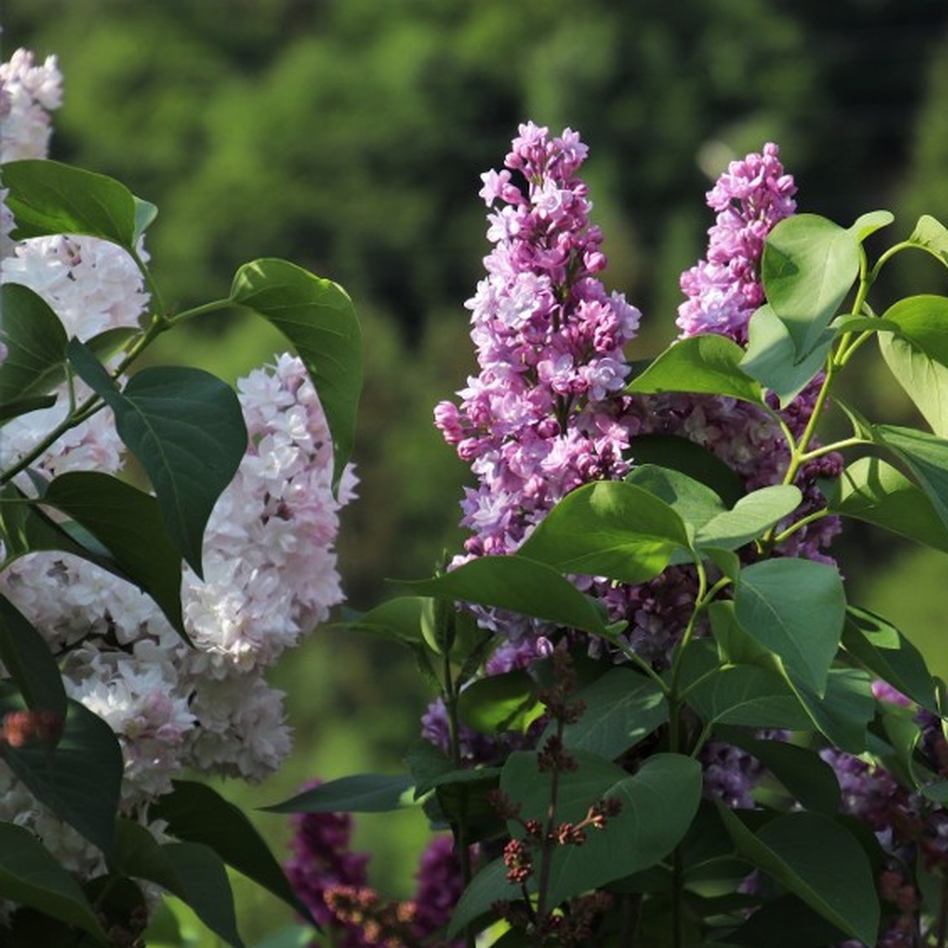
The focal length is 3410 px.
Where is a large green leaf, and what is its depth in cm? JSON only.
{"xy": [175, 439], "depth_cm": 115.7}
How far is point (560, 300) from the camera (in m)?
1.266
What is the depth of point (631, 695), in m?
1.202
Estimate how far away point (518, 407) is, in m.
1.242
